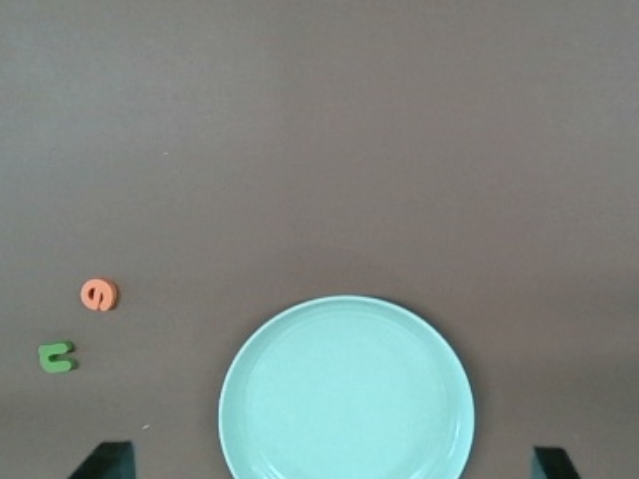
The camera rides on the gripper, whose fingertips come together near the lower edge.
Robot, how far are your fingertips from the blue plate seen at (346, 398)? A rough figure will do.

My estimate: 38 cm.

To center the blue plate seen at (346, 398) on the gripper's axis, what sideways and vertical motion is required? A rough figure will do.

It's 1 cm left and 13 cm down.

